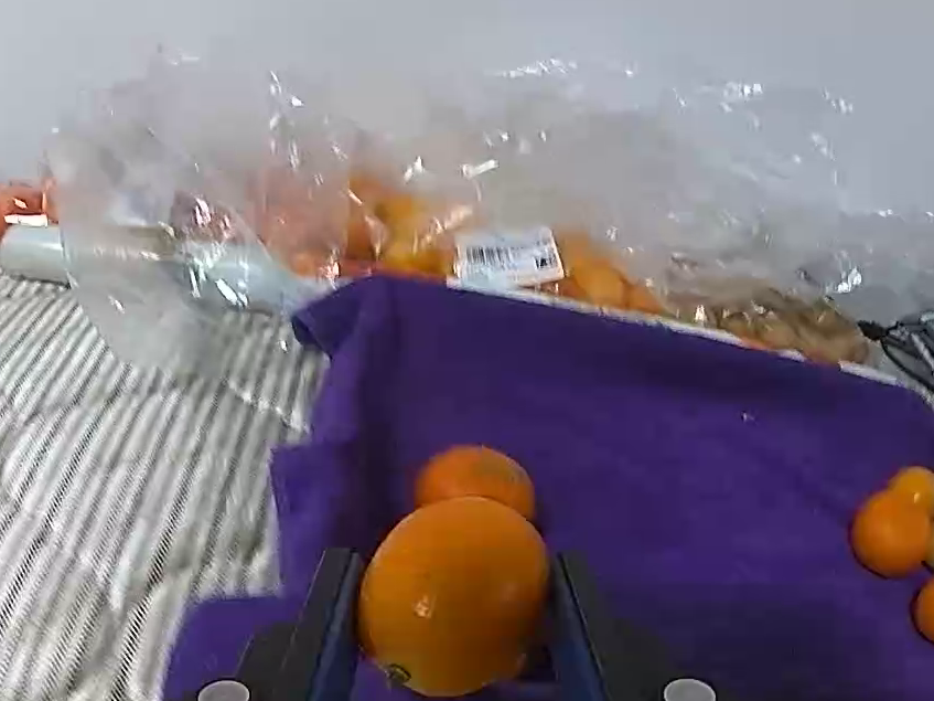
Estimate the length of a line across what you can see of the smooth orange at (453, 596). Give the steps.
Physical span ≈ 3.5 cm
Opposite edges: (433, 698), (473, 497)
Span in pixels = √((473 - 433)² + (698 - 497)²) = 205 px
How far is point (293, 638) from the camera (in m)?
0.089
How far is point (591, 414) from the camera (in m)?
0.314
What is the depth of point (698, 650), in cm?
21.7
